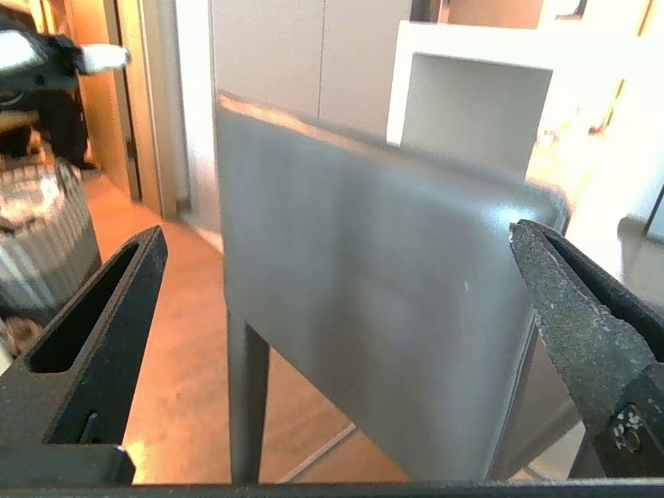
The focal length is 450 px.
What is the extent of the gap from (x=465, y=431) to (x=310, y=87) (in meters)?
1.881

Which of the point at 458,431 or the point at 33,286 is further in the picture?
the point at 33,286

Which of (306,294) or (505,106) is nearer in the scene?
(306,294)

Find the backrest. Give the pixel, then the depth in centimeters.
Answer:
(375, 291), 31.2 centimeters

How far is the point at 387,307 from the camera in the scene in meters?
0.306

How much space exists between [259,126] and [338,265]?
0.450ft

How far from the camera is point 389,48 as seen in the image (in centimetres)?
211.1

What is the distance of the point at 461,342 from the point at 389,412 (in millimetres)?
109

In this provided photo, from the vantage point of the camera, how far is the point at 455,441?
29.1cm

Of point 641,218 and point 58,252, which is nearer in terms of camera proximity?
point 58,252

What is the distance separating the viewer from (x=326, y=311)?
369 mm

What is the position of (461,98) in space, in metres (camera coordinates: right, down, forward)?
(0.295, -0.341, 1.027)

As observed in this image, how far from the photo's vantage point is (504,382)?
0.836 ft

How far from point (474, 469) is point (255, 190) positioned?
10.98 inches

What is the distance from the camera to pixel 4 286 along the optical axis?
1131mm

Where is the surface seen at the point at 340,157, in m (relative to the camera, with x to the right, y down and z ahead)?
(0.006, -0.062, 0.305)

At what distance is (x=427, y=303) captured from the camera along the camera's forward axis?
10.89 inches

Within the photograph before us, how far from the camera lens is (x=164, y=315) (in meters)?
1.395
